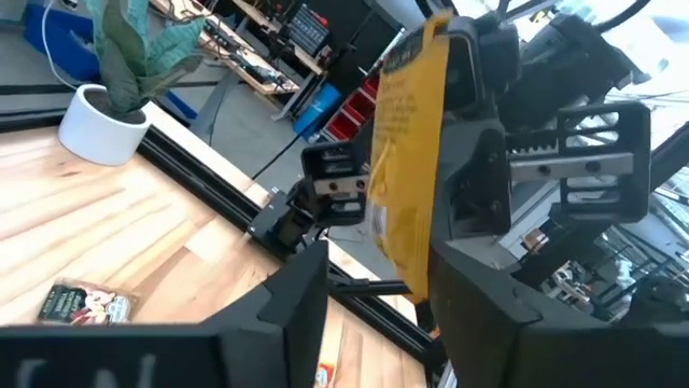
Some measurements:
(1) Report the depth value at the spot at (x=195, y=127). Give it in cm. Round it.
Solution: 216 centimetres
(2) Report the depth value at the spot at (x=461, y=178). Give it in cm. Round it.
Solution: 17 centimetres
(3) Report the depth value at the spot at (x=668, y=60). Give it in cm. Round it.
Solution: 301 centimetres
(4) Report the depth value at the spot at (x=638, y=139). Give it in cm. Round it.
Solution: 15 centimetres
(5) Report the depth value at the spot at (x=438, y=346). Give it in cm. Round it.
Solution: 66 centimetres
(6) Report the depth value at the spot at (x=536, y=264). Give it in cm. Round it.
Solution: 58 centimetres
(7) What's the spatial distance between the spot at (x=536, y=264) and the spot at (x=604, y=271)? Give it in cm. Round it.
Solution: 502 centimetres
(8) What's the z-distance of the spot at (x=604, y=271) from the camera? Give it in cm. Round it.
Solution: 449 centimetres
